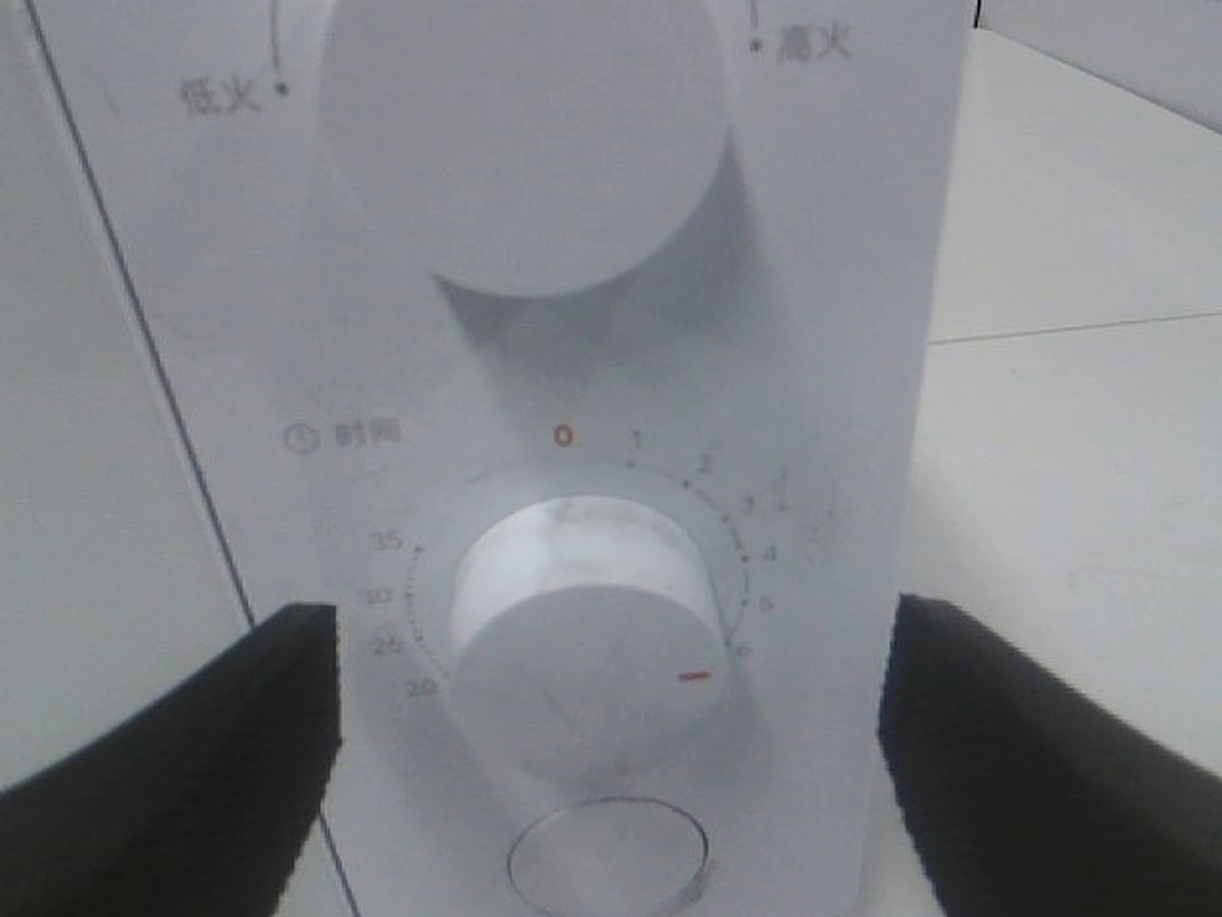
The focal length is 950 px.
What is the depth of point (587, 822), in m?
0.164
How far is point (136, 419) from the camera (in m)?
0.117
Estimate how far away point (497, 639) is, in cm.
11.8
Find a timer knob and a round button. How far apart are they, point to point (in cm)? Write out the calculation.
Timer knob: at (587, 644), depth ≈ 12.0 cm
Round button: at (608, 858), depth ≈ 17.0 cm
Offset across the image ≈ 4.9 cm
Depth offset = 17.0 - 12.0 = 5.0 cm
Straight-line distance = √(offset across the image² + depth offset²) = √(4.9² + 5.0²) = 7.0 cm
